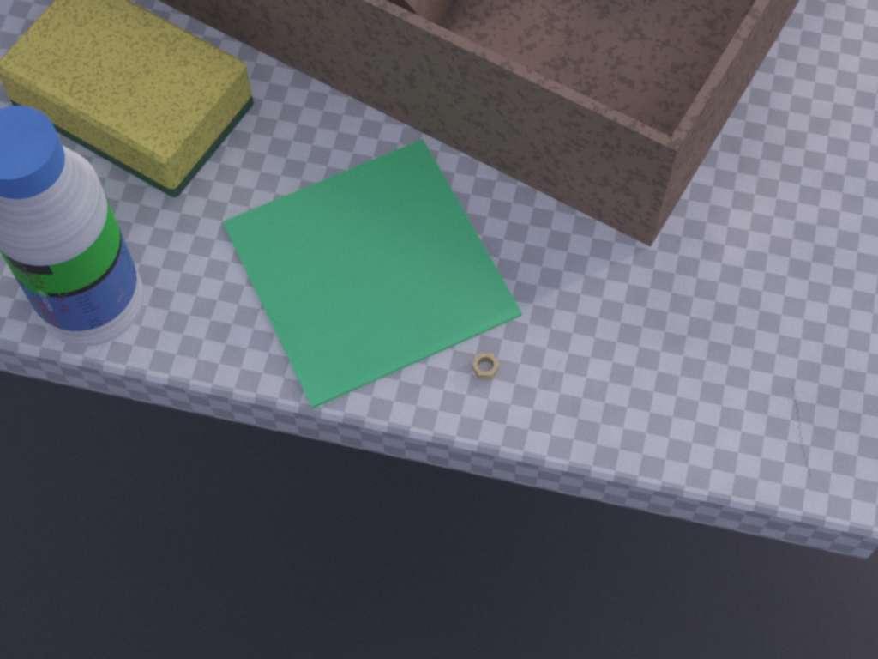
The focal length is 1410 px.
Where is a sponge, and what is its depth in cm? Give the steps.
Location: (129, 87)
Opposite edges: (29, 27), (225, 139)
Apparent size = √((225 - 29)² + (139 - 27)²) = 226 px
Physical size ≈ 9.7 cm
Distance from the camera = focal length · physical size / apparent size = 1410 · 9.7 / 226 = 60.5 cm
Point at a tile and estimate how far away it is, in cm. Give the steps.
Location: (369, 272)
Opposite edges: (268, 314), (471, 224)
Apparent size = √((471 - 268)² + (314 - 224)²) = 222 px
Physical size ≈ 9.5 cm
Distance from the camera = focal length · physical size / apparent size = 1410 · 9.5 / 222 = 60.3 cm
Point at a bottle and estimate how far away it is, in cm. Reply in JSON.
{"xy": [63, 235], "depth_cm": 50.7}
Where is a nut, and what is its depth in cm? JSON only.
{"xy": [485, 359], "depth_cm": 57.6}
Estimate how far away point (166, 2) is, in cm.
65.5
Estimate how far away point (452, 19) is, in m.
0.650
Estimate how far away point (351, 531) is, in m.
1.315
